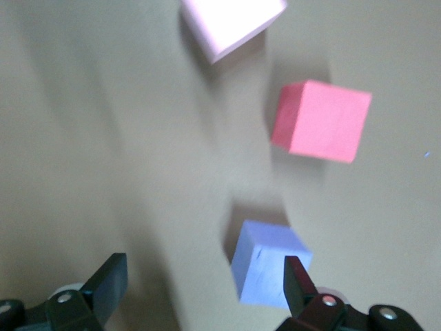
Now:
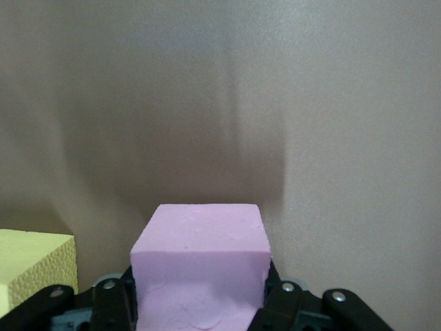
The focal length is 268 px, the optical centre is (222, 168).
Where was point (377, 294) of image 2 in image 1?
[181, 271]
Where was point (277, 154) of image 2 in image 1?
[91, 204]
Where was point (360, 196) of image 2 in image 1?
[150, 217]
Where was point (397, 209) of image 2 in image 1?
[175, 221]
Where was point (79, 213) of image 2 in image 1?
out of view
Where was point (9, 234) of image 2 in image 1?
out of view
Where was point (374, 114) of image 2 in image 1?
[142, 170]
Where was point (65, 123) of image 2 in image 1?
out of view
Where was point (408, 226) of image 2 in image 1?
[185, 228]
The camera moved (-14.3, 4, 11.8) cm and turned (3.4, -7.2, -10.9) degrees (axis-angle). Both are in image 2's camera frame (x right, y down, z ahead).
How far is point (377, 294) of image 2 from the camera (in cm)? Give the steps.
Same point in image 1: (181, 271)
Lens distortion: small
Corrected for the turn = (181, 271) rotated by (-3.4, 7.2, 10.9) degrees = (194, 281)
Shift in x = 194 - 377 = -183 px
Pixels from centre = 194 - 222 = -28 px
Depth = (focal length * move right - pixels from centre * move ahead) / shift = (268 * (-14.3) - (-28) * 11.8) / (-183) = (-3832.4 - (-330.4)) / (-183) = -3502 / (-183) = 19.1 cm
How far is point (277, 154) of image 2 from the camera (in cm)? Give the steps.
Same point in image 1: (91, 204)
Lens distortion: small
Corrected for the turn = (91, 204) rotated by (-3.4, 7.2, 10.9) degrees = (124, 197)
Shift in x = 124 - 277 = -153 px
Pixels from centre = 124 - 222 = -98 px
Depth = (focal length * move right - pixels from centre * move ahead) / shift = (268 * (-14.3) - (-98) * 11.8) / (-153) = (-3832.4 - (-1156.4)) / (-153) = -2676 / (-153) = 17.5 cm
